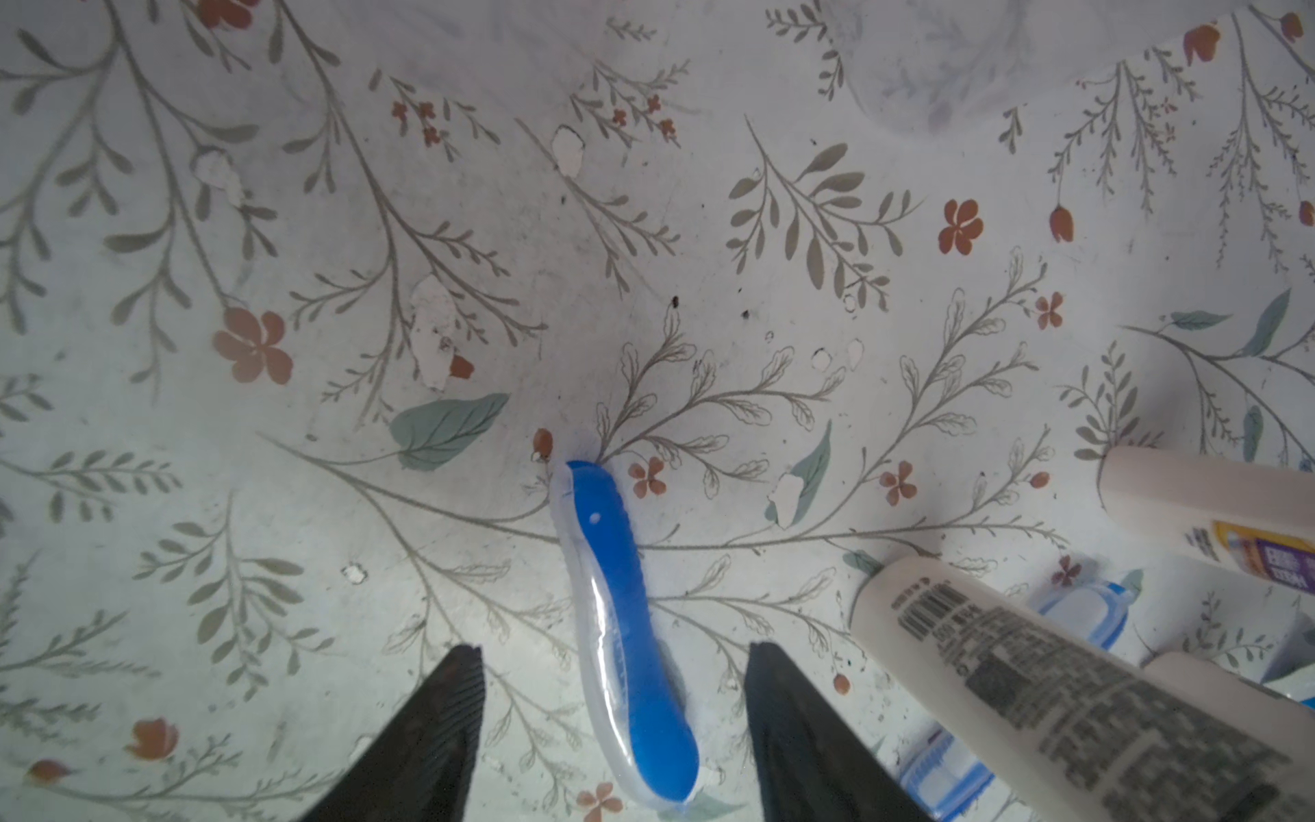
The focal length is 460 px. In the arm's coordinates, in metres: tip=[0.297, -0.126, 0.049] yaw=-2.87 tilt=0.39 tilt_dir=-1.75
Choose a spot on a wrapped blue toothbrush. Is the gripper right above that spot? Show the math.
Wrapped blue toothbrush: pixel (625, 618)
Spot straight below the gripper: (604, 582)
Gap right in the image ≈ 0.007 m
Gap up in the image ≈ -0.010 m
Image right, in the arm's axes = (cos(yaw), sin(yaw)) = (cos(-2.87), sin(-2.87)) = (-0.963, -0.268)
Image up, in the arm's axes = (-sin(yaw), cos(yaw)) = (0.268, -0.963)
Move = gap right · image right + gap up · image up = 0.007 · (-0.963, -0.268) + (-0.010) · (0.268, -0.963) = (-0.009, 0.008) m
Goal = tip + move = (0.297, -0.126) + (-0.009, 0.008) = (0.288, -0.118) m
Length of the move = √((-0.009)² + 0.008²) = 0.012 m
Lined up (within 0.02 m)? 0.012 < 0.02, so yes
